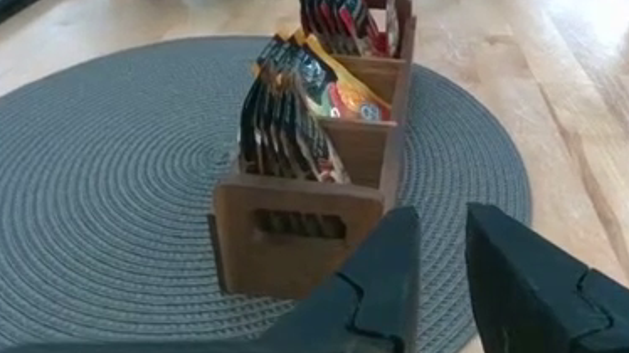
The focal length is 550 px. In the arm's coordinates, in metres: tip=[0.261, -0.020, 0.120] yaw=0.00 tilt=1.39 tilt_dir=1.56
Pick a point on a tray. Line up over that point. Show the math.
Tray: pixel (300, 227)
Spot straight below the gripper: below the picture
Offset right in the picture ≈ -0.043 m
Offset up in the picture ≈ 0.094 m
Picture right, in the arm's axes = (cos(yaw), sin(yaw)) = (cos(0.00), sin(0.00)) = (1.000, 0.000)
Picture up, in the arm's axes = (-sin(yaw), cos(yaw)) = (0.000, 1.000)
Move = offset right × picture right + offset up × picture up = -0.043 × (1.000, 0.000) + 0.094 × (0.000, 1.000) = (-0.043, 0.094) m
Goal = tip + move = (0.261, -0.020) + (-0.043, 0.094) = (0.218, 0.074) m
Distance to move = √((-0.043)² + 0.094²) = 0.103 m
Lined up to begin with (within 0.02 m)? 0.103 ≥ 0.02, so no
